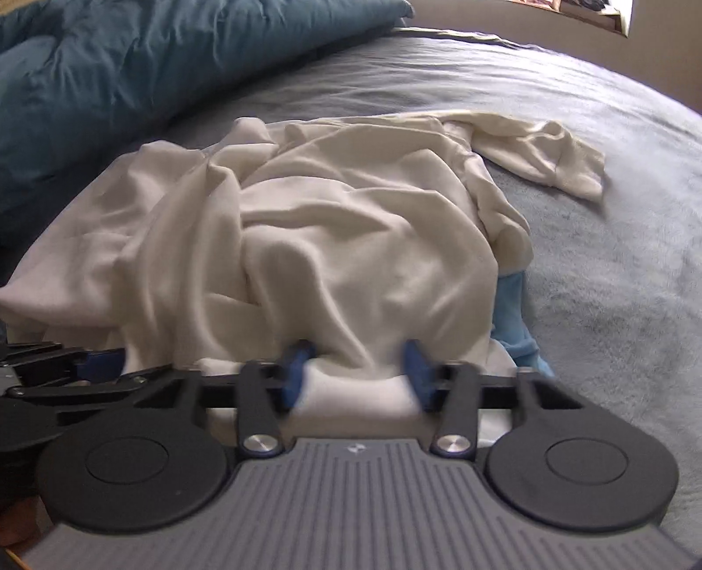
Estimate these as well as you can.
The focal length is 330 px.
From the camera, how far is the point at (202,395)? 7.6cm
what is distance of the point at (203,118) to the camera 43.9cm
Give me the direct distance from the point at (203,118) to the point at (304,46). 24.0cm
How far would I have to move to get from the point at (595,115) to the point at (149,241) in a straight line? 70.0cm
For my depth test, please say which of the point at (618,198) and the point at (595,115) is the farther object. the point at (595,115)
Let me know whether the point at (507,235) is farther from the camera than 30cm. no
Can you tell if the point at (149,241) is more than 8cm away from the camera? yes
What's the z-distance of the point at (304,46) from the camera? 49.3cm
